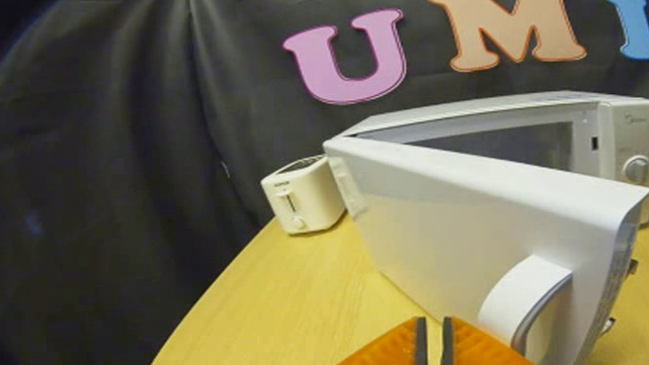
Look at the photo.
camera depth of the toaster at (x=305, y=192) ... 24 inches
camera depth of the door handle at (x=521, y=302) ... 4 inches
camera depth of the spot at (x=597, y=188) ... 3 inches
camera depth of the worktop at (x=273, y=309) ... 16 inches
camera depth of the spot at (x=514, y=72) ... 25 inches
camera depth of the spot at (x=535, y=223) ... 4 inches
